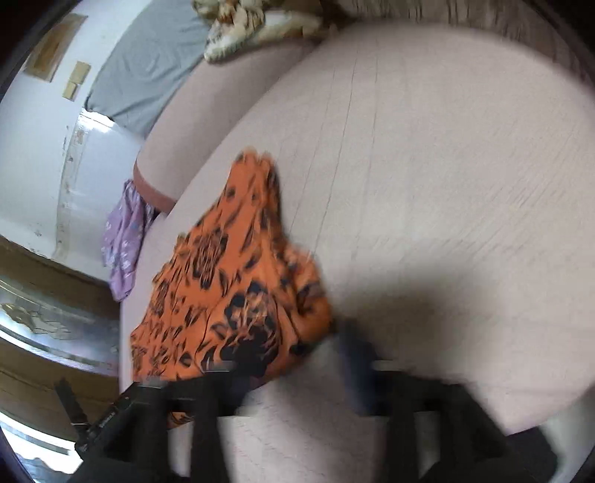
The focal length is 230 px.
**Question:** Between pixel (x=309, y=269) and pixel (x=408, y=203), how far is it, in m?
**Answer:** roughly 0.08 metres

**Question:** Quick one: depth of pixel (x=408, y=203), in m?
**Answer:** roughly 0.12 metres

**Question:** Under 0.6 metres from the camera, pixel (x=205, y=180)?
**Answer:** yes

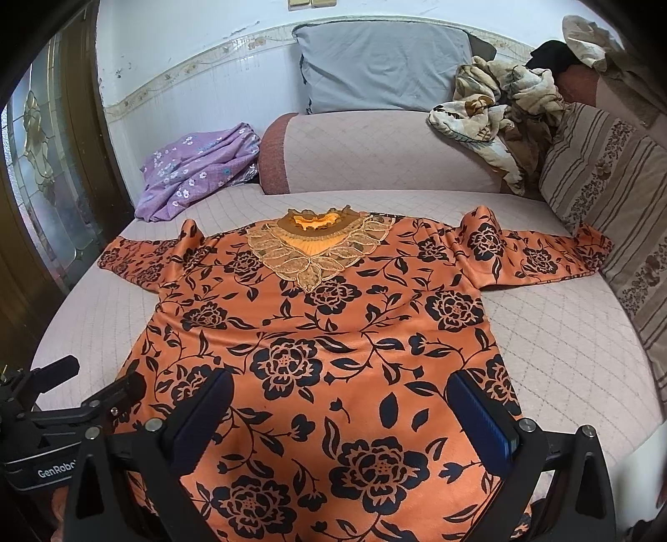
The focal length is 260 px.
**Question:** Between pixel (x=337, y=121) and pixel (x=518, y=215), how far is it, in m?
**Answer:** roughly 0.54 metres

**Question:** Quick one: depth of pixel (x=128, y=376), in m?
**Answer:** roughly 0.11 metres

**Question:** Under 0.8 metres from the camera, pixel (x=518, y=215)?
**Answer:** yes

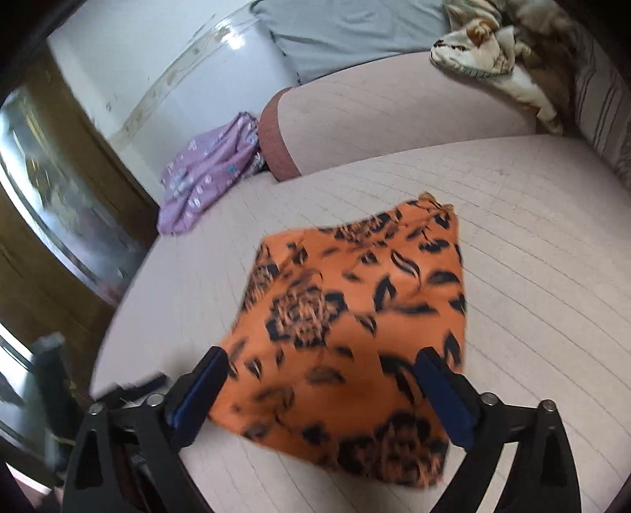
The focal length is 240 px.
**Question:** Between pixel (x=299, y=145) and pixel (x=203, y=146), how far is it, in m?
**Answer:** roughly 0.37 metres

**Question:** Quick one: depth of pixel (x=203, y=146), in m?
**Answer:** roughly 0.65 metres

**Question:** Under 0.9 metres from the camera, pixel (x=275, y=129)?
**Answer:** yes

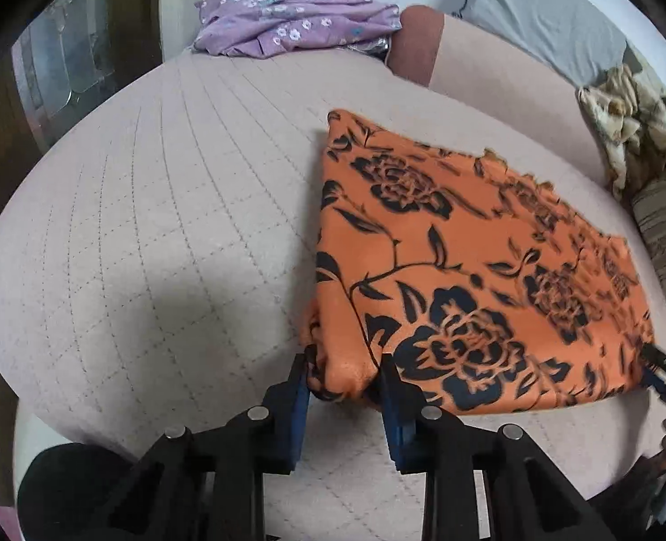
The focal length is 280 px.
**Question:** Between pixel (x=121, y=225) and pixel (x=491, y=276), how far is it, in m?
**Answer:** roughly 0.26 metres

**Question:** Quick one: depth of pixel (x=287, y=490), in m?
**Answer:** roughly 0.10 metres

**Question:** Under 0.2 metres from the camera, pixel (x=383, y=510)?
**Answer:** yes

